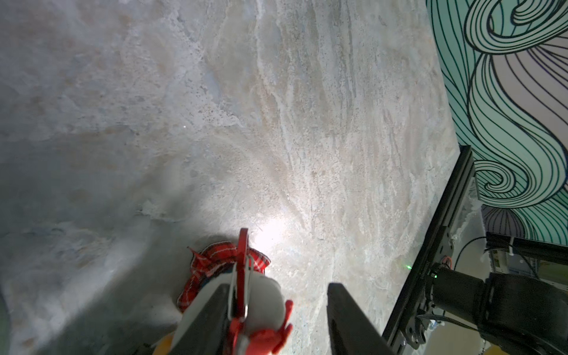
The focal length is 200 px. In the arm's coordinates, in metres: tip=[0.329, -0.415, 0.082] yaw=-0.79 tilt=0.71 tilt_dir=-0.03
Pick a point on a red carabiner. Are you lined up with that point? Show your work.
Red carabiner: at (242, 261)
Where the gripper would land, going straight down: (236, 253)
Offset right in the image: about -0.017 m, after correcting for the viewing angle (in raw pixels, the point is right of the landing spot)
Offset up in the image: about 0.015 m, after correcting for the viewing angle (in raw pixels, the point is below the landing spot)
Image right, in the arm's axes = (cos(yaw), sin(yaw)) = (cos(-0.79), sin(-0.79)) = (0.704, -0.710)
Image up, in the arm's axes = (-sin(yaw), cos(yaw)) = (0.710, 0.704)
Move = offset right * image right + offset up * image up = -0.017 * (0.704, -0.710) + 0.015 * (0.710, 0.704) = (-0.001, 0.023) m
New position = tip + move = (0.329, -0.415) + (-0.001, 0.023) = (0.328, -0.392) m
Length of the move = sqrt((-0.001)^2 + 0.023^2) = 0.023 m
Lined up (within 0.02 m)? 0.023 >= 0.02, so no
